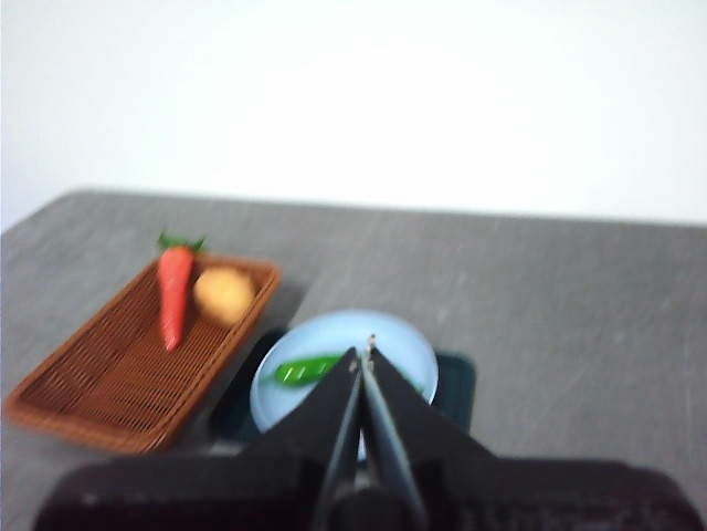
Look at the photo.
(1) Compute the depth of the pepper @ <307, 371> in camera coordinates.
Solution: 0.544 meters
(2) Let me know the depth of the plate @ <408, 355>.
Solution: 0.567 meters
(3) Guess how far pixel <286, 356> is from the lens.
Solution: 0.576 meters
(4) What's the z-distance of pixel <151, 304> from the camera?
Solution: 0.663 meters
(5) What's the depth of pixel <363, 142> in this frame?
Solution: 0.833 meters
